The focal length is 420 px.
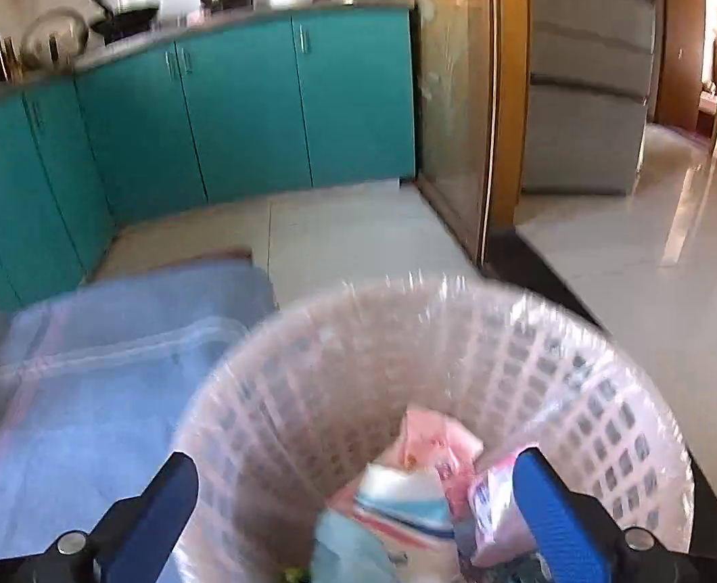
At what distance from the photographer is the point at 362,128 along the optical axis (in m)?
1.53

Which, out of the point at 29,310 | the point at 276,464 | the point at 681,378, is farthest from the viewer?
the point at 681,378

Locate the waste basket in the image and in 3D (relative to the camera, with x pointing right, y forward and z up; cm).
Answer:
(620, 389), at (16.8, 22.2, -5.8)

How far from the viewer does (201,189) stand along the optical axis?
1552mm

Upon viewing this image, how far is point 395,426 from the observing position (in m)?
0.34

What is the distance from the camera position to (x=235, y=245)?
55.36 inches

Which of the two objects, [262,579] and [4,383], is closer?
[262,579]

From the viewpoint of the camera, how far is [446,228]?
1402 mm

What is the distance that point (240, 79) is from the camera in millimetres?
1338

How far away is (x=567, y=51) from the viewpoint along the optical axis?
124.9cm

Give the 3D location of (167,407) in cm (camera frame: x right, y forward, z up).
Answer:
(-14.1, 27.4, -8.2)

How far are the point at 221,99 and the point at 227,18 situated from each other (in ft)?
1.04

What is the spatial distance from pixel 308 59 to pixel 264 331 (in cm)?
139.8

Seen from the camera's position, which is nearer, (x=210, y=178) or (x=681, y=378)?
(x=681, y=378)

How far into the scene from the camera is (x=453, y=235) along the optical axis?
4.466 ft

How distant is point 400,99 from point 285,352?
146.9 centimetres

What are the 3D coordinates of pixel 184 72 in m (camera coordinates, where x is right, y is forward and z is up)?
(-0.620, 1.272, 0.817)

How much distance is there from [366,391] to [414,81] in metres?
1.50
